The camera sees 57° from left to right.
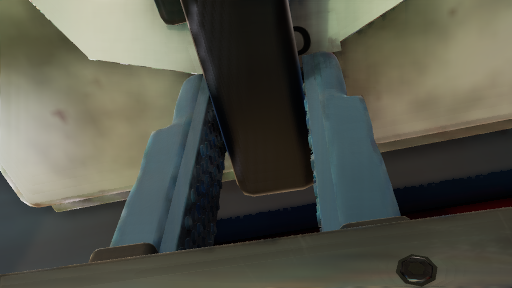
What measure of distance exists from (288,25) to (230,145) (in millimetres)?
39

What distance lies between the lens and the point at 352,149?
0.329 ft

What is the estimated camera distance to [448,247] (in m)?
0.060

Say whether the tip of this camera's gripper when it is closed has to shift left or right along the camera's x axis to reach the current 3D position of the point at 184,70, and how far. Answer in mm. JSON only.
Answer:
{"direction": "left", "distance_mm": 27}

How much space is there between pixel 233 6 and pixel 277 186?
5.7 cm

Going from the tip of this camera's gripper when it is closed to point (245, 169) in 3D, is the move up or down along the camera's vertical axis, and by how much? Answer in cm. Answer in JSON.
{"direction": "down", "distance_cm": 2.5}

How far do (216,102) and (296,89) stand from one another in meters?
0.022

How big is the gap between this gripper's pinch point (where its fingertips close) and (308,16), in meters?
0.028

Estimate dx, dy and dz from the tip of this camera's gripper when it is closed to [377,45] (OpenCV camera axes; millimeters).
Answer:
(39, -17, 10)

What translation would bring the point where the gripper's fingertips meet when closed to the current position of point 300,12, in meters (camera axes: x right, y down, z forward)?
(0.012, -0.025, 0.001)

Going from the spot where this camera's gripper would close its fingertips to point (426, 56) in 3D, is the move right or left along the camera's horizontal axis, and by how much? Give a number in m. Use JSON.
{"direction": "right", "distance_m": 0.056}

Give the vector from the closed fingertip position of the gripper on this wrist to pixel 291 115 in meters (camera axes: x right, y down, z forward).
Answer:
(0.007, 0.009, -0.020)

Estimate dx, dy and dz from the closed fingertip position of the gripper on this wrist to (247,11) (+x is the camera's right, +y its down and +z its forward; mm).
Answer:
(-4, -15, -37)

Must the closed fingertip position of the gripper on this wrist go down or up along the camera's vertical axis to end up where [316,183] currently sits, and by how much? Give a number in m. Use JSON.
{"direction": "down", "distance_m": 0.025}

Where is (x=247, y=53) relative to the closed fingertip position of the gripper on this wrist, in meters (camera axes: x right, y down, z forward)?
(-0.005, -0.006, -0.031)

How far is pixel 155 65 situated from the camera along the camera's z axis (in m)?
0.165

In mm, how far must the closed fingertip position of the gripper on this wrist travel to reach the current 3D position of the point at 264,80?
27

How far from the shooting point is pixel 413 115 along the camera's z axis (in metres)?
0.178

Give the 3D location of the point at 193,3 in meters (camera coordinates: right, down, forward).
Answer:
(-0.015, -0.034, 0.114)

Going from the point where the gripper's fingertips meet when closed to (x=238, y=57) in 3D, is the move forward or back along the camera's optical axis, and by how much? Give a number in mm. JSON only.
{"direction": "back", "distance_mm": 30}
